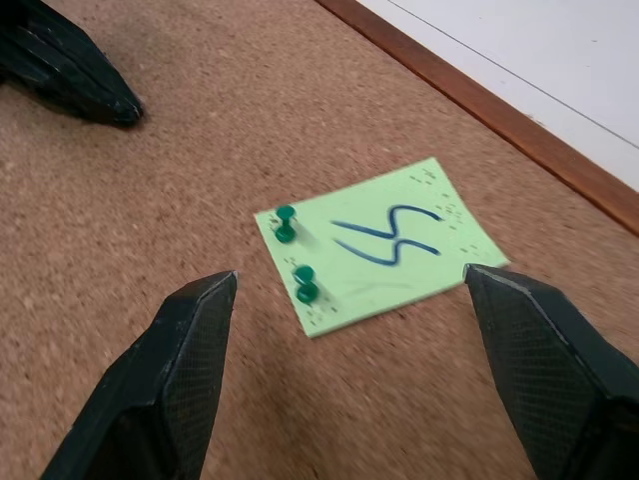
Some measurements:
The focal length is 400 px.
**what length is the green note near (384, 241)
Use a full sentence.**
Based on the photo, the length of the green note near (384, 241) is estimated at 7.6 centimeters.

